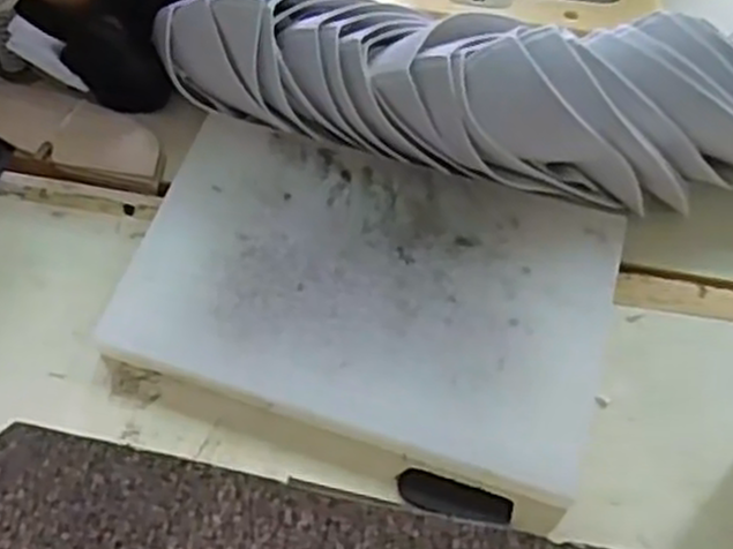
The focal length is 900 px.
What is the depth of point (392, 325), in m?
0.56
